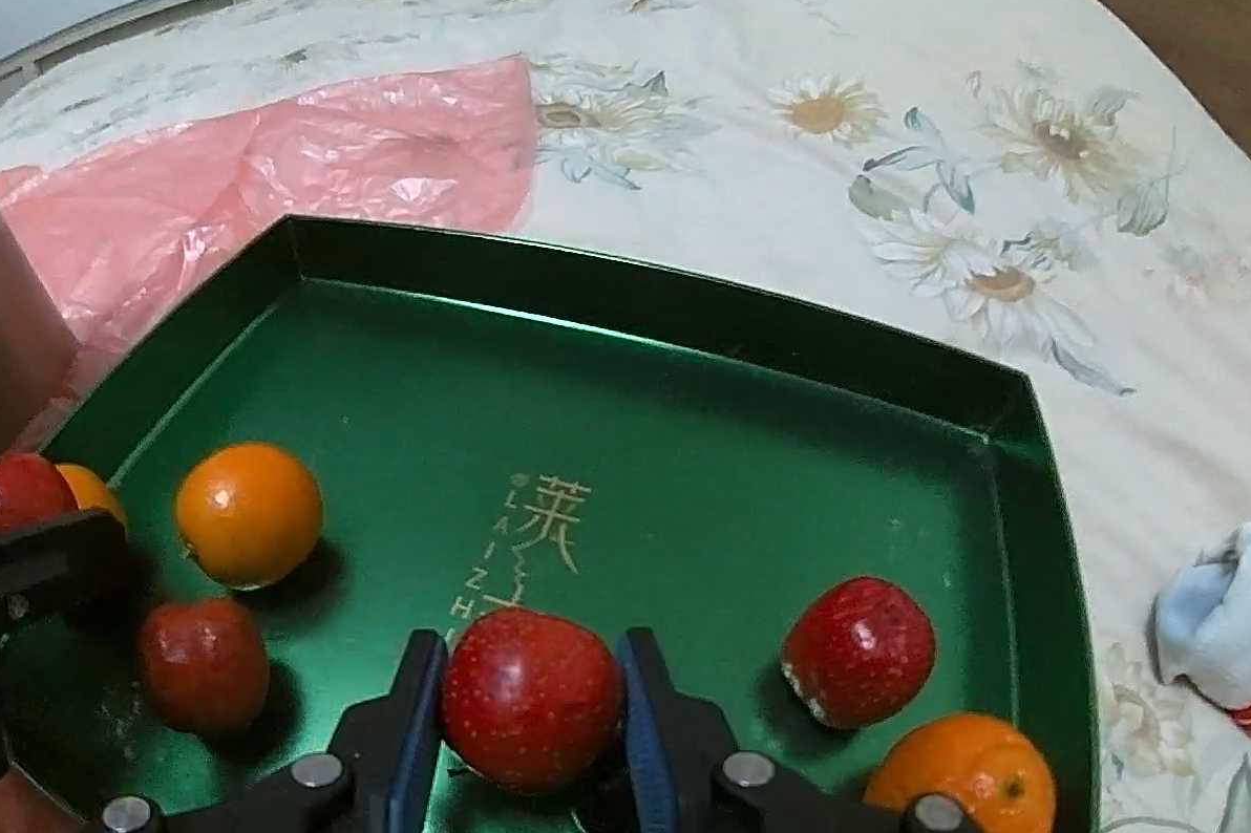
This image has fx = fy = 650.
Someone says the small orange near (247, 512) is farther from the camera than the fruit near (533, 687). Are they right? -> yes
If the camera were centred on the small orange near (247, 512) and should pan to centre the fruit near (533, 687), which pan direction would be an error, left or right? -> left
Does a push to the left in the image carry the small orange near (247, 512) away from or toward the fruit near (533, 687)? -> away from
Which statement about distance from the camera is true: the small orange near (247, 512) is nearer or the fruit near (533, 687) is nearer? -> the fruit is nearer
